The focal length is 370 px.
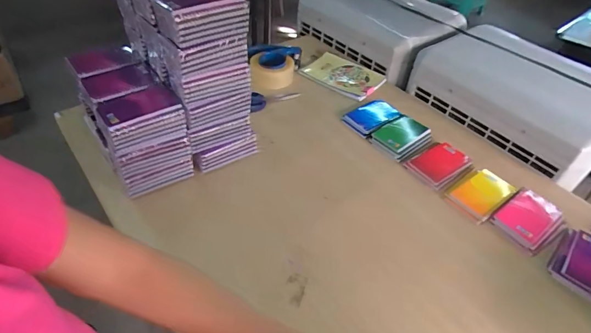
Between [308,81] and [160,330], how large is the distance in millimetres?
943

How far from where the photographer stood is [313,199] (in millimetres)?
762

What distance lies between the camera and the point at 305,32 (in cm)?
140.8

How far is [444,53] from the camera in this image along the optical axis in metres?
1.044

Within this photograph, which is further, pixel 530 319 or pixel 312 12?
pixel 312 12

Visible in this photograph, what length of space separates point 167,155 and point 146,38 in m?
0.231

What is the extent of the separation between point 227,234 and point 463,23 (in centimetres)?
108.2

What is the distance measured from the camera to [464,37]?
3.657 feet

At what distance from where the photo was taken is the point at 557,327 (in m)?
0.608

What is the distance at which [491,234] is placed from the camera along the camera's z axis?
734mm

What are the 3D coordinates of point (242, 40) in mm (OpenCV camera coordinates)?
(-97, -231, 671)

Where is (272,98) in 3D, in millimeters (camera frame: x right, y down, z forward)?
(-67, -196, 1051)

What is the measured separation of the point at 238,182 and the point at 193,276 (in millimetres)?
374

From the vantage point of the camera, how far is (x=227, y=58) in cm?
67.3

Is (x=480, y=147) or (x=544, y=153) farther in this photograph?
(x=480, y=147)

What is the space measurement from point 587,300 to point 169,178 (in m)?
0.814

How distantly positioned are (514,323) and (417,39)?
80.8cm

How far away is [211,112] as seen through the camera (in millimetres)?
723

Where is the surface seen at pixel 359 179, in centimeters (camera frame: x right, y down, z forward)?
(14.1, 2.8, 80.8)

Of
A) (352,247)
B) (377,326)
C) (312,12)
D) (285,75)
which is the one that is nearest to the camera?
(377,326)

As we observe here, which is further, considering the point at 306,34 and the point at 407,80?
the point at 306,34

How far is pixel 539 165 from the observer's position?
0.898 metres

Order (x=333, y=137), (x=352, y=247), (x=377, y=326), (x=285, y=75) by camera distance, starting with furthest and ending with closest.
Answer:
(x=285, y=75)
(x=333, y=137)
(x=352, y=247)
(x=377, y=326)
